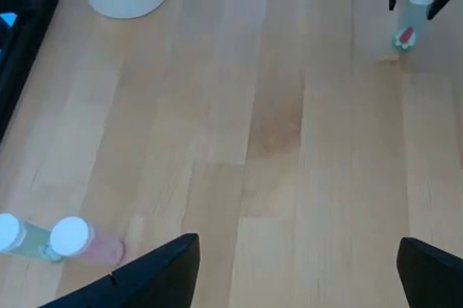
1. How much does the wrist need to advance for the fingertips to be even with the white-capped bottle seen at [10, 236]? Tell me briefly.
4.3 inches from the fingertips.
2. From the jaws, how far left or right is the pink bottle seen at [78, 242]? Tell me briefly.
About 5.4 inches to the left, I think.
3. Is the white-capped bottle seen at [10, 236] sitting left or right of the fingertips? Tell me briefly.
Left, that's it.
4. What is the distance between the camera and the pink bottle seen at [78, 242]? Tell me briefly.
8.9 inches, roughly.
